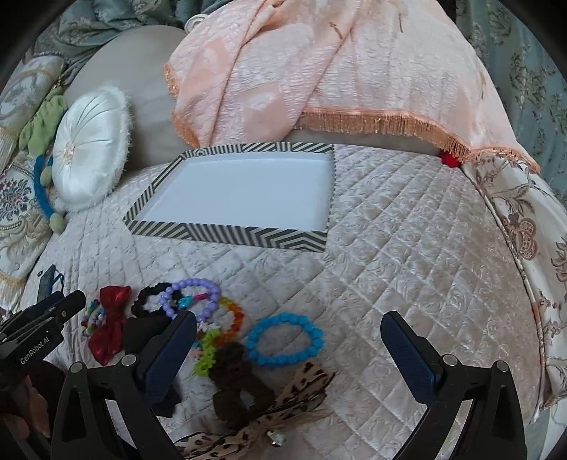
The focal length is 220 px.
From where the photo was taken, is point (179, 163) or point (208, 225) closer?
point (208, 225)

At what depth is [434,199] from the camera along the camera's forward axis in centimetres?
30.4

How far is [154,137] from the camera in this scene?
49.1cm

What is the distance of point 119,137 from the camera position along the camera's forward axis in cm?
38.3

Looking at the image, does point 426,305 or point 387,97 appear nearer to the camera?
point 426,305

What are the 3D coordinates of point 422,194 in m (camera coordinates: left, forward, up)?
(-0.236, 0.313, 0.097)

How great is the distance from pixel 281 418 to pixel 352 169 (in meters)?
0.39

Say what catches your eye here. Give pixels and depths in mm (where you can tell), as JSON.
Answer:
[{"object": "blue bead bracelet", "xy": [284, 340]}, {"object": "leopard bow", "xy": [294, 393], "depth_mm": 134}, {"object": "purple bead bracelet", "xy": [191, 294]}, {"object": "red bow", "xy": [110, 326], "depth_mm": 185}, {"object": "brown scrunchie", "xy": [234, 382], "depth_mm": 150}, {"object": "striped tray", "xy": [227, 234], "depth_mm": 261}]

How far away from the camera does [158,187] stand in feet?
1.23

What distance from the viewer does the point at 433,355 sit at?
2.54 inches

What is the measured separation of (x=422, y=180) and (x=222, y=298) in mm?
389

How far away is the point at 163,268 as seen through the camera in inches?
10.51

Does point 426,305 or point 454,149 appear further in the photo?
point 454,149

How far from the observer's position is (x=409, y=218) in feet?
0.93

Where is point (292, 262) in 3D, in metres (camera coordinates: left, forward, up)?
(-0.008, 0.254, -0.013)

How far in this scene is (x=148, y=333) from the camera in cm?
17.7

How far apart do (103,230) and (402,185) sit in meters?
0.60

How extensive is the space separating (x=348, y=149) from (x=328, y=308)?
0.36 meters
